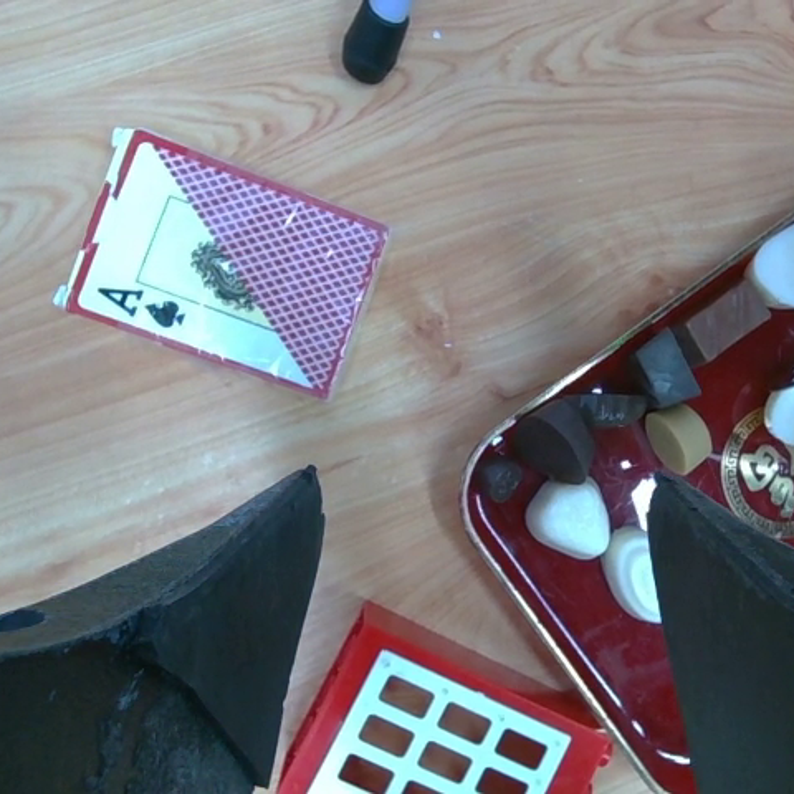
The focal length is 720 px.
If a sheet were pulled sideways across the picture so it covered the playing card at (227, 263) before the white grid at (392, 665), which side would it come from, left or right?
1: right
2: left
2
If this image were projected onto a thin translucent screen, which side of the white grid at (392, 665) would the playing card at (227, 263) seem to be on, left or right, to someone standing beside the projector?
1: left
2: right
1
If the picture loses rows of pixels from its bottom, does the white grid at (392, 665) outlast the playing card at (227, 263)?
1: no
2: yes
1
